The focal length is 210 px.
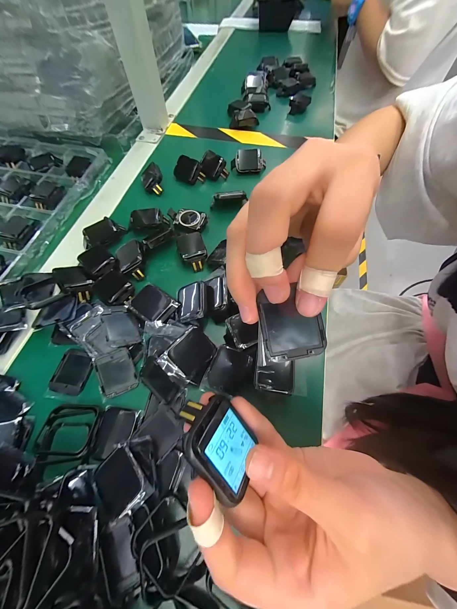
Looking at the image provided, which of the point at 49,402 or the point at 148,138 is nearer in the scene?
the point at 49,402

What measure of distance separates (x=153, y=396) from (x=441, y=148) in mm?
351

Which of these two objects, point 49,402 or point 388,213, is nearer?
point 49,402

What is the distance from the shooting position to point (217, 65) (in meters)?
0.54

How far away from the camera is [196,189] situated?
1.088 feet

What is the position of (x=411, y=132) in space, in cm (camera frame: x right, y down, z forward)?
(18.1, -17.1, 21.2)

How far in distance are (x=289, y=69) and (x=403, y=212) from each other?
1.528 ft

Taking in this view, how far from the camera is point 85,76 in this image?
0.930ft

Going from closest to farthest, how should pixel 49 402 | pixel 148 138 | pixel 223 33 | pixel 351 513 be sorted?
1. pixel 351 513
2. pixel 49 402
3. pixel 148 138
4. pixel 223 33

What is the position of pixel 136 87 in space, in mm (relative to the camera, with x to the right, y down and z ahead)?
(-145, -343, 338)

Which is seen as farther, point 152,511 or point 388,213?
point 388,213

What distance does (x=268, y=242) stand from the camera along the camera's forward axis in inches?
3.45

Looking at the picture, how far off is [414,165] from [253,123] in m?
0.30

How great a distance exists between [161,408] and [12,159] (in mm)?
460

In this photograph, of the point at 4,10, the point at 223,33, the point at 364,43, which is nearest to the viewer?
the point at 4,10

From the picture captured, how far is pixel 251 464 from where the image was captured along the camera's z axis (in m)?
0.11

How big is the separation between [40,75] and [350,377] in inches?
24.33

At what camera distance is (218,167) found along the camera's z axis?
31.9 centimetres

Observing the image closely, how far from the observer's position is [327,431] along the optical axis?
324 mm

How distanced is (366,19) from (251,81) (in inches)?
14.52

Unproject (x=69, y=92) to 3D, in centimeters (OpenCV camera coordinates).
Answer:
(-22.3, -29.8, 30.0)

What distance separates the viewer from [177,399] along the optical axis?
19.3cm

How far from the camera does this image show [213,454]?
101 mm
